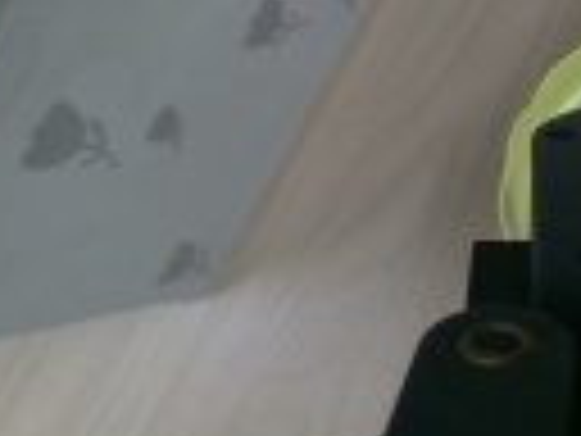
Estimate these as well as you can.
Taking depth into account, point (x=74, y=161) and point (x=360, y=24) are 14.2 cm apart.
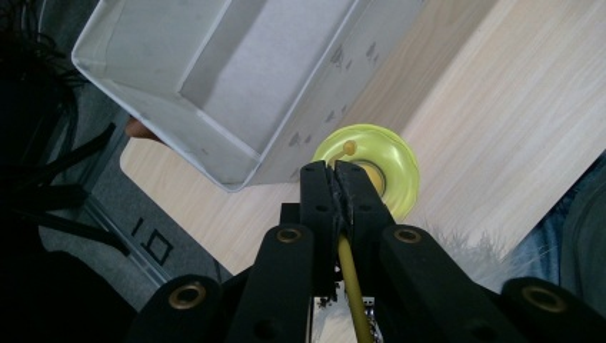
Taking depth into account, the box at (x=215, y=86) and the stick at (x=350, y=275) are 49.9 cm apart.
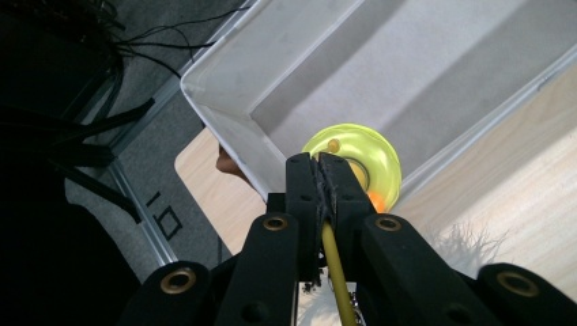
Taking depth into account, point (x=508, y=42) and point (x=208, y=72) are 42.1 cm apart.
